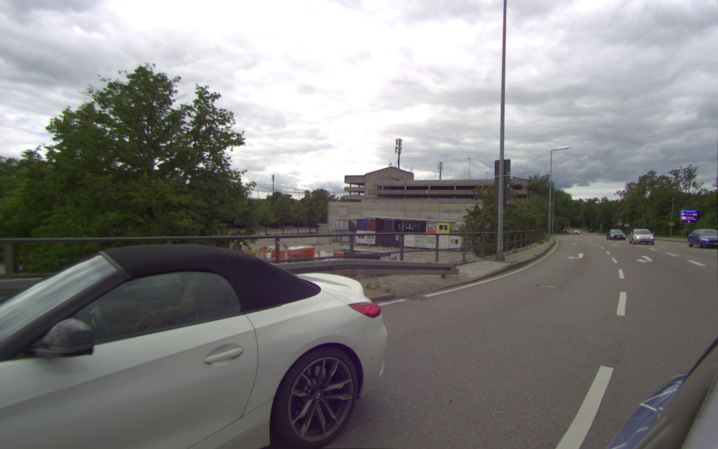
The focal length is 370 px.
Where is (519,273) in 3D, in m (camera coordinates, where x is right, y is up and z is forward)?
(5.22, -1.61, 11.73)

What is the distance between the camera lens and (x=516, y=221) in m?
31.7

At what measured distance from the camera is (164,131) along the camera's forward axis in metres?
16.8

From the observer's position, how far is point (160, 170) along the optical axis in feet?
57.9

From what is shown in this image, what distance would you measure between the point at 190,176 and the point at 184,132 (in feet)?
7.48

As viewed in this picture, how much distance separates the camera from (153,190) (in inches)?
616

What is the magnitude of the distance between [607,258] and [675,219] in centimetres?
8029

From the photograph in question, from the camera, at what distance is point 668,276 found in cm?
1123

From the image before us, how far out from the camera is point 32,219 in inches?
745

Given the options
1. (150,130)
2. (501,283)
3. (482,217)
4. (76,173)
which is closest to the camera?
(501,283)

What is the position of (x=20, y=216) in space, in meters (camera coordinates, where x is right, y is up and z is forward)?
(-16.94, 0.18, 18.84)

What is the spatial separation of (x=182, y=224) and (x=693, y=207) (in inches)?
3495

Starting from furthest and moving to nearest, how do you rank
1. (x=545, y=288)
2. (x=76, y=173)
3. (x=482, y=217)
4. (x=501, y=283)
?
(x=482, y=217) > (x=76, y=173) > (x=501, y=283) > (x=545, y=288)

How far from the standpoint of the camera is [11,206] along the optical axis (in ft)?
63.2

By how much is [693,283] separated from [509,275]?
15.1ft

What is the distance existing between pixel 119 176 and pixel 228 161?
4.62 metres

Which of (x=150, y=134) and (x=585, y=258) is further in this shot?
(x=585, y=258)

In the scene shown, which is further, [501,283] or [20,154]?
[20,154]

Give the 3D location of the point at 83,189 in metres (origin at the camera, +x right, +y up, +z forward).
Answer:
(-10.07, 1.09, 13.82)

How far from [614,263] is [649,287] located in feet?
23.1

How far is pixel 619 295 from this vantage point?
7.95 m

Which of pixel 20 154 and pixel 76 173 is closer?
pixel 76 173

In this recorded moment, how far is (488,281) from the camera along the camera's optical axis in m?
9.78
